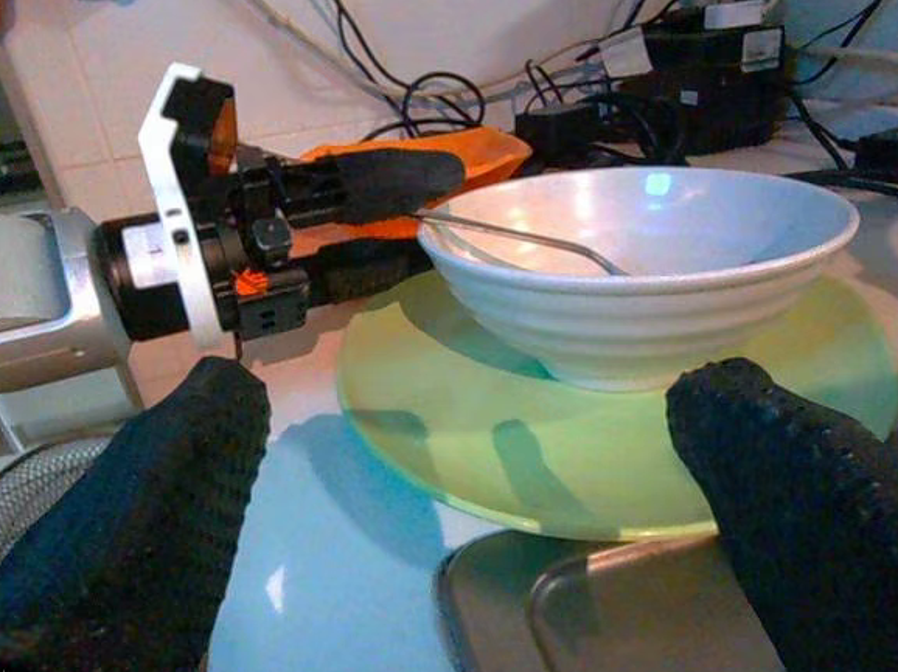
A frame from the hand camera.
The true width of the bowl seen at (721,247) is 11.7 centimetres.
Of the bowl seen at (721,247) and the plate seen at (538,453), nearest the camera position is the plate.
